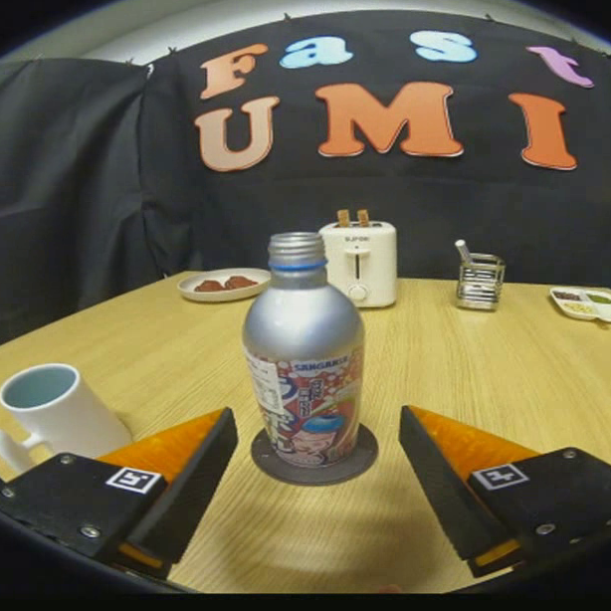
If the image were flipped vertically, which would be further left, the white mug at (x=67, y=420) or the silver bottle at (x=302, y=330)?
a. the silver bottle b. the white mug
b
Want the white mug at (x=67, y=420) farther from the image centre? Push it from which side, left or right?
a. right b. left
a
